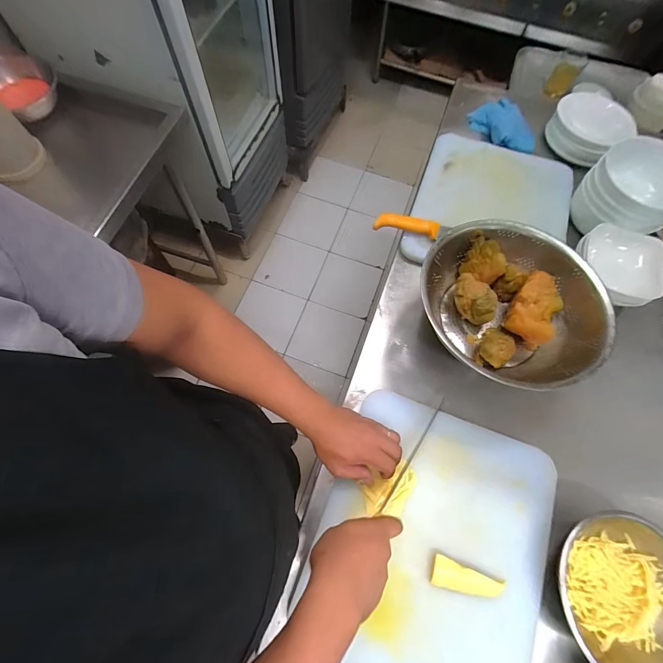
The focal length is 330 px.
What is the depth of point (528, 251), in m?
0.53
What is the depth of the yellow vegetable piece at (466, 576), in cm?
49.2
